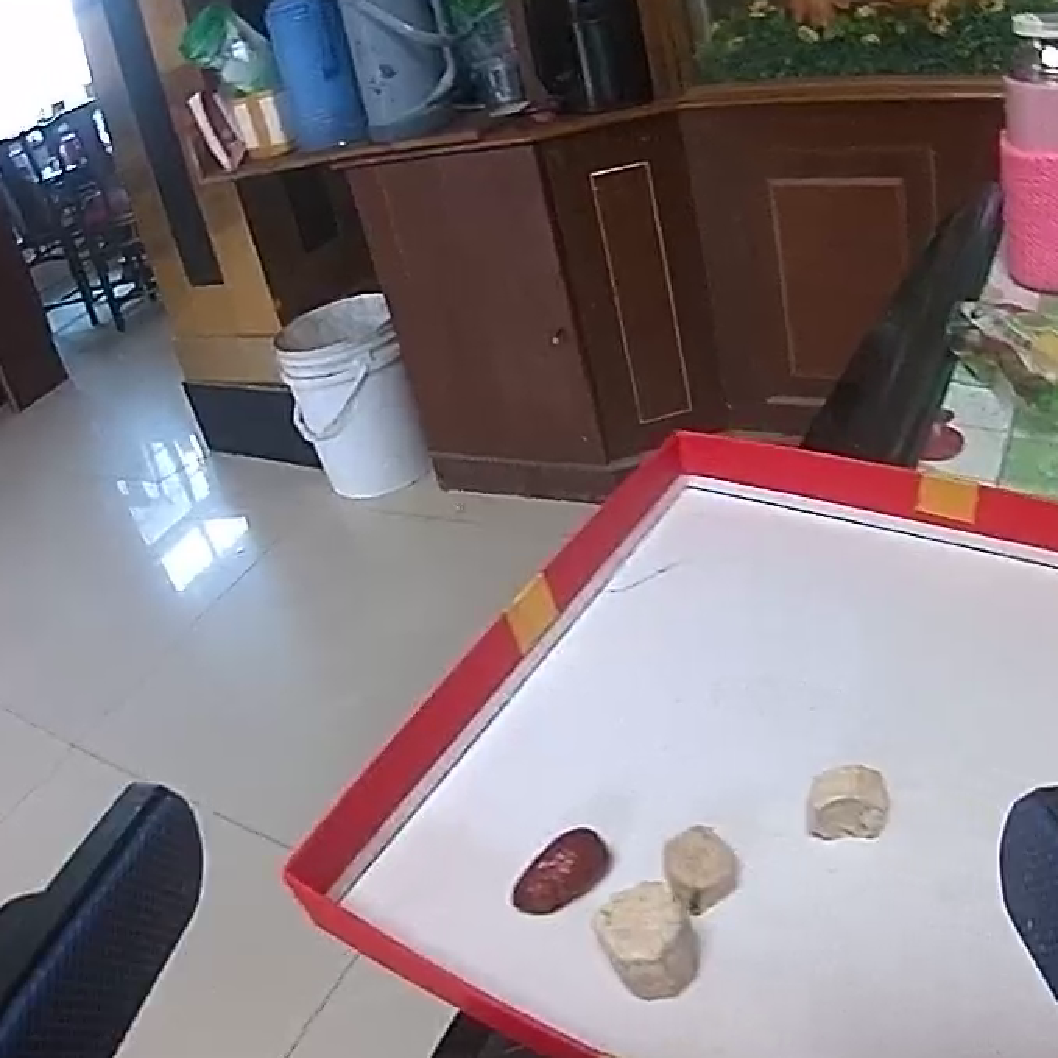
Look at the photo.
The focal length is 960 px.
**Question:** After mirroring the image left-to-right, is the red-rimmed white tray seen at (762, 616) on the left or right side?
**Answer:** left

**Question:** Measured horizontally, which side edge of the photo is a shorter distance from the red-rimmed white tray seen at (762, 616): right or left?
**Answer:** right

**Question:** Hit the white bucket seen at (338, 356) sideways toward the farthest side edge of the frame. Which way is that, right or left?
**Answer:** right

